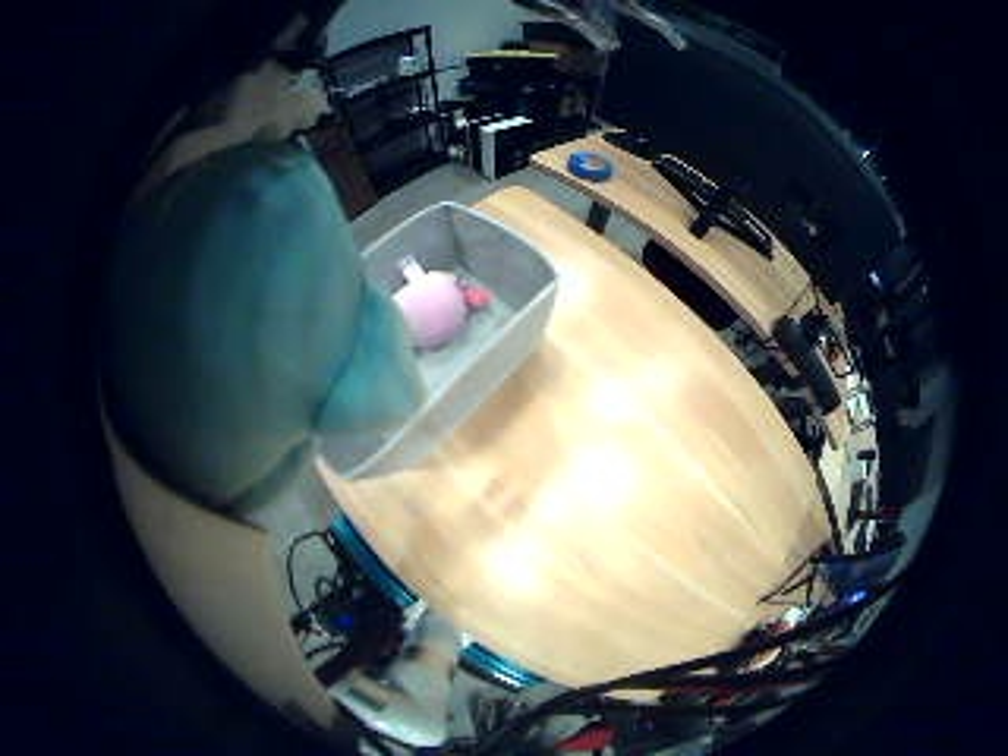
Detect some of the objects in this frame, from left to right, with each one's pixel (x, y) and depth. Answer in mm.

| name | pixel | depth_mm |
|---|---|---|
| pink plush toy | [433, 303] | 323 |
| gray plastic bin | [499, 338] | 234 |
| blue tape roll | [587, 165] | 477 |

